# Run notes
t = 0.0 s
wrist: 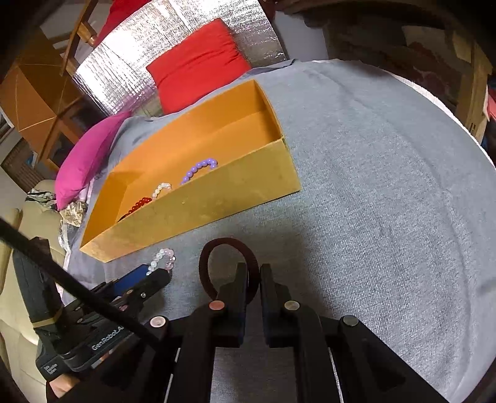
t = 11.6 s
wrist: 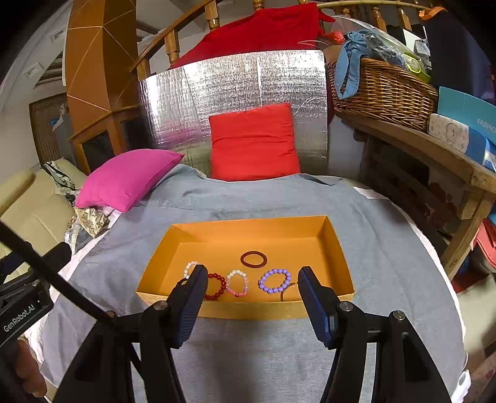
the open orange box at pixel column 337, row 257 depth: 317 mm
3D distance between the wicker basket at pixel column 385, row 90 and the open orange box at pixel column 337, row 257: 547 mm
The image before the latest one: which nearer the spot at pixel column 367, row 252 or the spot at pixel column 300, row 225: the spot at pixel column 367, row 252
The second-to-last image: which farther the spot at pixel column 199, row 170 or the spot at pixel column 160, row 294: the spot at pixel column 199, row 170
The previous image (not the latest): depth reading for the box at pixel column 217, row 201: 172 mm
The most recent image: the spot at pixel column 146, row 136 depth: 926 mm
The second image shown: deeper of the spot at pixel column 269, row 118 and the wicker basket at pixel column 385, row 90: the spot at pixel column 269, row 118
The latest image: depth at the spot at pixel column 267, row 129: 805 mm
